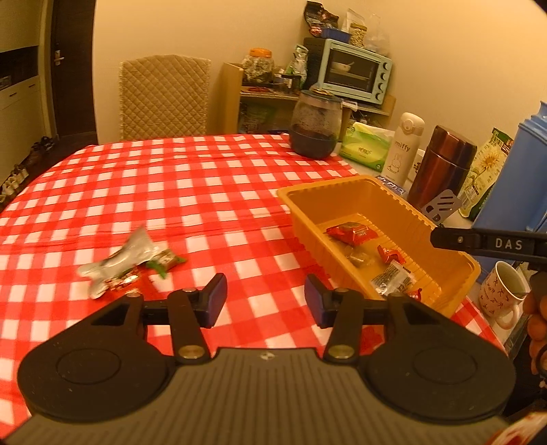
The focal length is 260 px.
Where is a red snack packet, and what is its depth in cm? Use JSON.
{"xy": [354, 233], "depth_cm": 34.4}
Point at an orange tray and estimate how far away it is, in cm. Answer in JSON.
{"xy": [445, 275], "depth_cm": 31.8}
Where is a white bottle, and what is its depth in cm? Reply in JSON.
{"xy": [405, 142], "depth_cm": 50.3}
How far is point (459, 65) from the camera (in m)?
0.749
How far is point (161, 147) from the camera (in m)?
0.563
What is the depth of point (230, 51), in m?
1.156
